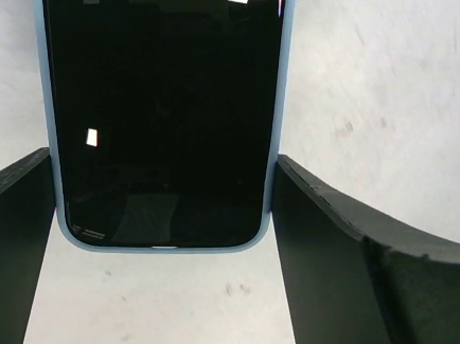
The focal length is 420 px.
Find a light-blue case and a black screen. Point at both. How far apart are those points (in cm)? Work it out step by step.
Light-blue case: at (37, 13), depth ≈ 11.3 cm
Black screen: at (163, 44), depth ≈ 11.6 cm
Gap across the image ≈ 3.5 cm
Depth gap = 11.6 - 11.3 = 0.3 cm
Distance = √(gap across the image² + depth gap²) = √(3.5² + 0.3²) = 3.5 cm
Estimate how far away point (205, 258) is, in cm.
28.9
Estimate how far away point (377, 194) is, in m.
0.296
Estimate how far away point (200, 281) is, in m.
0.302
